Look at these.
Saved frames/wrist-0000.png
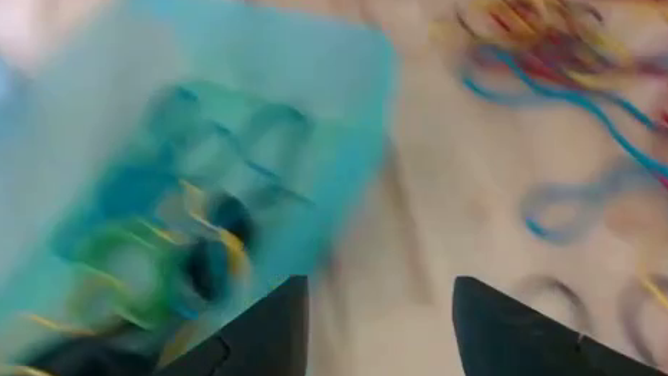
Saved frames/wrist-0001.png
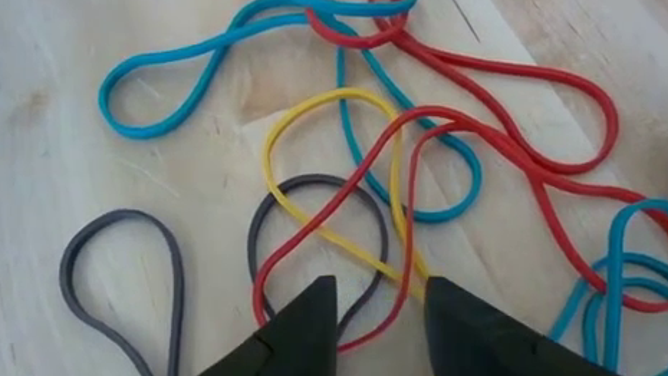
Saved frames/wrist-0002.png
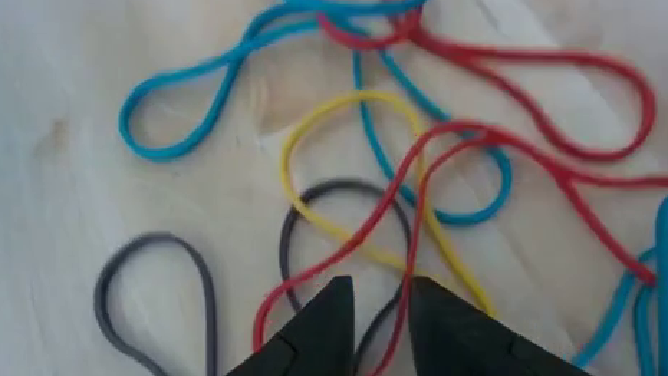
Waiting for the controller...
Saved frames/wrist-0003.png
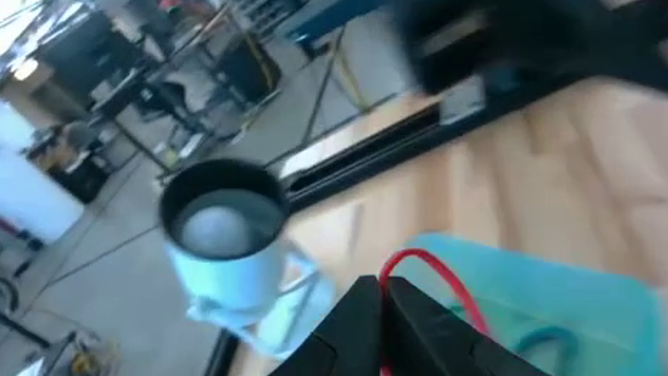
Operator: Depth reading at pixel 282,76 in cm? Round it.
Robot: 437 centimetres
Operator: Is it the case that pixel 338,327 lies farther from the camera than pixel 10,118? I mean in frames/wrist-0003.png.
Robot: nope
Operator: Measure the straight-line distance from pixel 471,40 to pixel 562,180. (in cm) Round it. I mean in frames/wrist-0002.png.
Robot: 5 centimetres
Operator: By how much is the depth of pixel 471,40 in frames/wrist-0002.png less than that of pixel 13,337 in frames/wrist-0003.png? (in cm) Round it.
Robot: 339 centimetres
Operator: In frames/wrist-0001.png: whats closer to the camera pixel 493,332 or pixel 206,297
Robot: pixel 493,332
